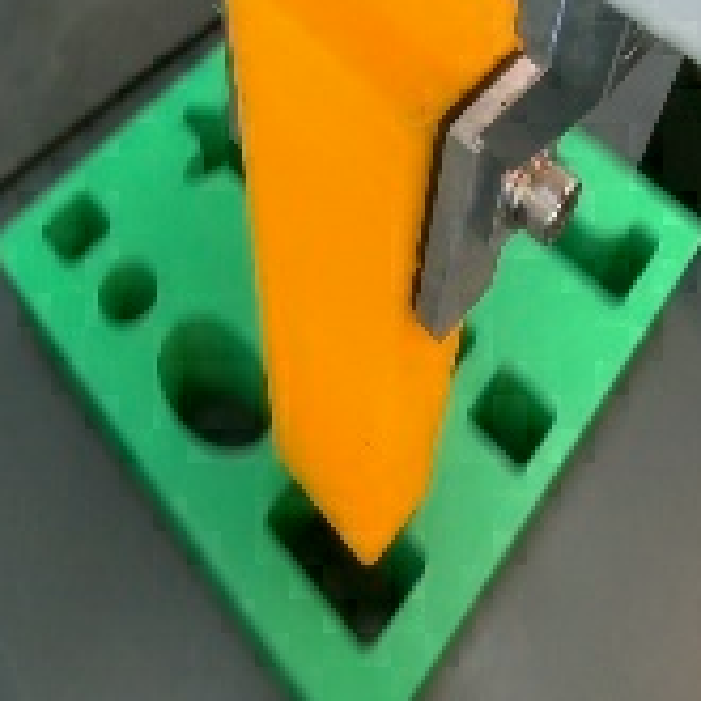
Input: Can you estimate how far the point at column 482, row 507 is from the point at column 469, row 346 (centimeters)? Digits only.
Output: 5.7
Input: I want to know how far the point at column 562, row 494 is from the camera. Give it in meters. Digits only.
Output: 0.305
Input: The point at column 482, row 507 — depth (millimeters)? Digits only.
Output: 248
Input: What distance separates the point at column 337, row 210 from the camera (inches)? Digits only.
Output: 5.3
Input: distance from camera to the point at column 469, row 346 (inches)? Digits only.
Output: 11.2
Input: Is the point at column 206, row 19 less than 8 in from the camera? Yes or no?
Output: No.
